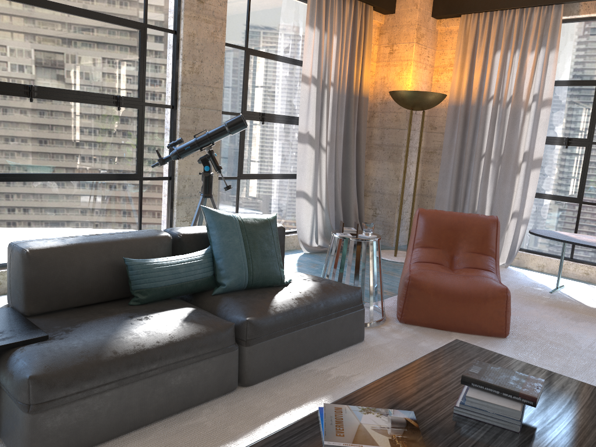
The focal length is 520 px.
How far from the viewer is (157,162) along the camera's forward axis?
4.07 m

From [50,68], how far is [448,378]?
3.38 metres

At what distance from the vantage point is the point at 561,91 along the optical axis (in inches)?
218

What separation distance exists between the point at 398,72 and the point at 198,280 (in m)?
4.39

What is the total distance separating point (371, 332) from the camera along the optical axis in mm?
3486

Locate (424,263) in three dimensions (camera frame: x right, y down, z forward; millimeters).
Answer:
(984, 314, 4010)

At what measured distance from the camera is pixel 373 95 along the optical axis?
21.2ft

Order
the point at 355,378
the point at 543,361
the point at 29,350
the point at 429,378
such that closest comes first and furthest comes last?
the point at 29,350 < the point at 429,378 < the point at 355,378 < the point at 543,361

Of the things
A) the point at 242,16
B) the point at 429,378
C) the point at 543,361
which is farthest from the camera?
the point at 242,16

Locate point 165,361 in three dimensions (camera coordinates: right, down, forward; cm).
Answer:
(-57, 59, 221)

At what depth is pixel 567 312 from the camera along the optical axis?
13.8 feet

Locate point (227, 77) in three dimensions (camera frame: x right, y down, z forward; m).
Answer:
(-0.67, -1.38, 4.89)

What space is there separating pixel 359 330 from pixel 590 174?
3.63m

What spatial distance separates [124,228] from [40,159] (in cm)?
88

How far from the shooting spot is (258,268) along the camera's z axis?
115 inches

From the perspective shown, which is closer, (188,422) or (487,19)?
(188,422)

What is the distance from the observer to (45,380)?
1862mm

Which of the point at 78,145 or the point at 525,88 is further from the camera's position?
the point at 525,88

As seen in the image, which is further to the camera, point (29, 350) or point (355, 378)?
point (355, 378)

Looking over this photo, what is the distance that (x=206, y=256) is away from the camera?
9.39 feet

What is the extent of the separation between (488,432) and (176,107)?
12.0 ft

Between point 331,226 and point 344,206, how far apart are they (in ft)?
1.39

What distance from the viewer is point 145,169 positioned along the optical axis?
442 centimetres
